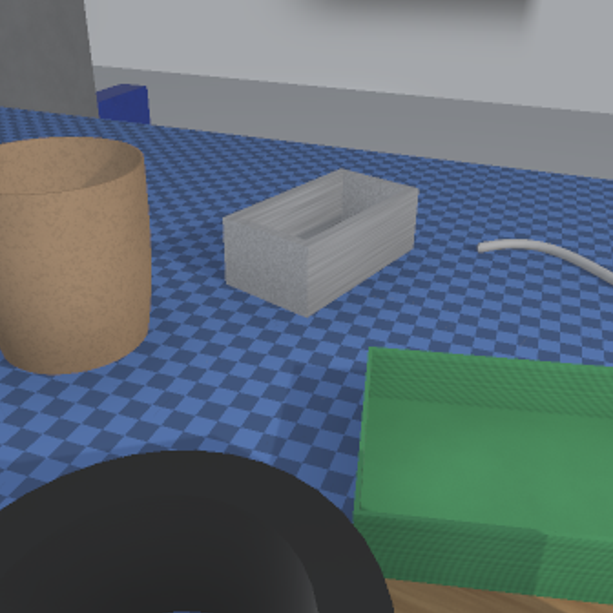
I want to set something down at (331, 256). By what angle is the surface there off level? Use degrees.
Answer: 90 degrees
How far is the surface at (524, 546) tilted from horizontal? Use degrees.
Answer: 90 degrees
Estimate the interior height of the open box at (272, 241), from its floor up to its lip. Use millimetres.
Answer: 36 millimeters
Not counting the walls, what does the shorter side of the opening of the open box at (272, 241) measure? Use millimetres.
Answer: 48 millimeters
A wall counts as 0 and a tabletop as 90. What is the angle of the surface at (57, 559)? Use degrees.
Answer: 0 degrees
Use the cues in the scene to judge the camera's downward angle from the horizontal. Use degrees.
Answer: 30 degrees
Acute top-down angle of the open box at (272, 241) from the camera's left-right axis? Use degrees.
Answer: 52 degrees
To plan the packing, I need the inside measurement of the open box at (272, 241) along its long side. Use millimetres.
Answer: 101 millimeters
